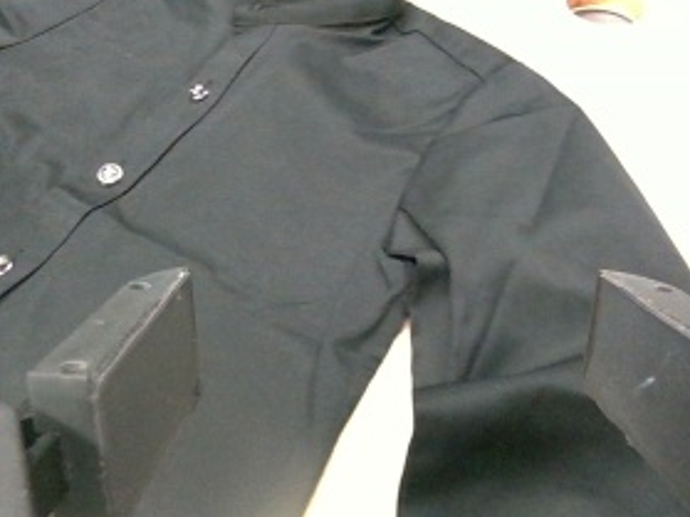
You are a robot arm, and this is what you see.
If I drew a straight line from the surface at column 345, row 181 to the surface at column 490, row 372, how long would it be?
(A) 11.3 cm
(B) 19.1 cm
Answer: A
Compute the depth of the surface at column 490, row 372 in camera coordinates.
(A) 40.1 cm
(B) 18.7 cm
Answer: B
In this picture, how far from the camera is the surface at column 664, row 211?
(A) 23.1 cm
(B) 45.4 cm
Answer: A
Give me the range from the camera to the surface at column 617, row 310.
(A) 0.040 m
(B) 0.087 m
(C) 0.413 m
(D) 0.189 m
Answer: B
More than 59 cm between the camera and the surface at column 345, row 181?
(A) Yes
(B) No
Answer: B
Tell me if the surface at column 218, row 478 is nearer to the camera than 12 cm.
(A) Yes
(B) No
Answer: B
